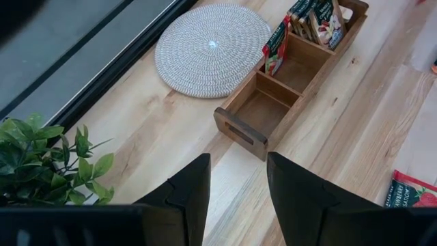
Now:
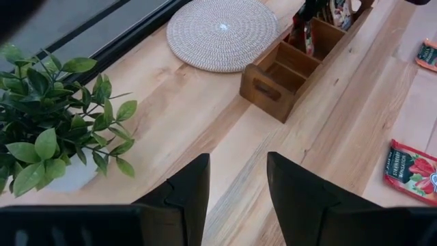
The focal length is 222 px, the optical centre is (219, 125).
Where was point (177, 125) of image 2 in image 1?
[165, 159]
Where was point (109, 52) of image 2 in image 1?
[99, 84]
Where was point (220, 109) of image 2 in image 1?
[207, 140]
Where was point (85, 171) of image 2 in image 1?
hidden
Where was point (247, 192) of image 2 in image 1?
[233, 232]
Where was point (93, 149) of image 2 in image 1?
hidden
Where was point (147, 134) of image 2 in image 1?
[136, 170]
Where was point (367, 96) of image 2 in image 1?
[370, 117]
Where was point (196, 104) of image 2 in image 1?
[184, 136]
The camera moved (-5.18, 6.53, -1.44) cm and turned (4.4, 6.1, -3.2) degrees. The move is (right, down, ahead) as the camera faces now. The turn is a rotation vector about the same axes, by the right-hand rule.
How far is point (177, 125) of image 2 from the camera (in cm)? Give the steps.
Same point in image 1: (165, 159)
Lens distortion: small
With the camera's turn undone = (165, 159) rotated by (-4.4, -6.1, 3.2) degrees = (136, 174)
Parallax in y = 174 - 125 = 49 px
Pixels from centre = 174 - 125 = 49 px
Depth = (focal length · move down - pixels from centre · move ahead) / parallax = (222 · 6.53 - 49 · (-1.44)) / 49 = (1449.66 - (-70.56)) / 49 = 1520.22 / 49 = 31.0 cm
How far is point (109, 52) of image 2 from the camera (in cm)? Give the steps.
Same point in image 1: (99, 84)
Lens distortion: small
With the camera's turn undone = (99, 84) rotated by (-4.4, -6.1, 3.2) degrees = (71, 92)
Parallax in y = 92 - 52 = 40 px
Pixels from centre = 92 - 125 = -33 px
Depth = (focal length · move down - pixels from centre · move ahead) / parallax = (222 · 6.53 - (-33) · (-1.44)) / 40 = (1449.66 - 47.52) / 40 = 1402.14 / 40 = 35.1 cm
